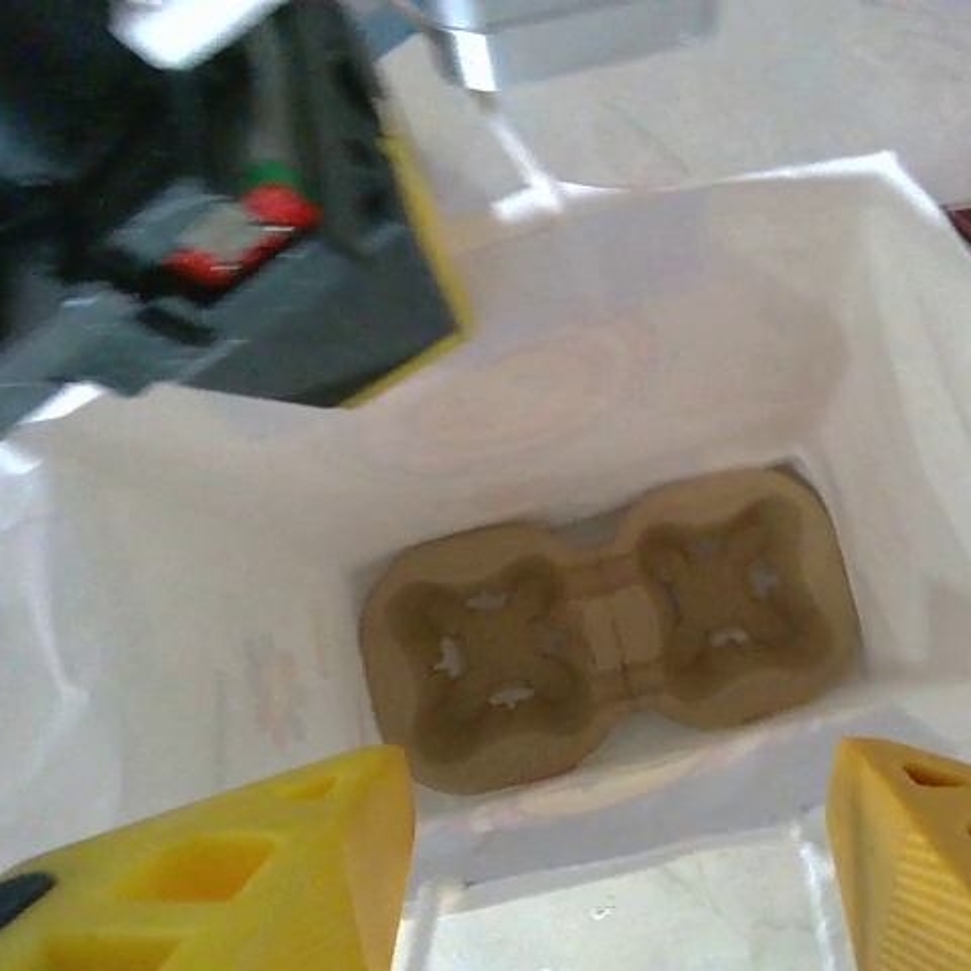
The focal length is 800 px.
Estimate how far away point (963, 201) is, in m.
0.47
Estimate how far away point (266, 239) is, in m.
0.11
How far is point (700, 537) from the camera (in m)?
0.37
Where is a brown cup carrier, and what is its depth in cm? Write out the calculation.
Location: (514, 642)
Edge pixels: (371, 688), (844, 570)
Apparent size = sqrt((844 - 371)^2 + (688 - 570)^2) = 487 px
True size ≈ 21.7 cm
Distance from the camera = focal length * true size / apparent size = 800 * 21.7 / 487 = 35.6 cm
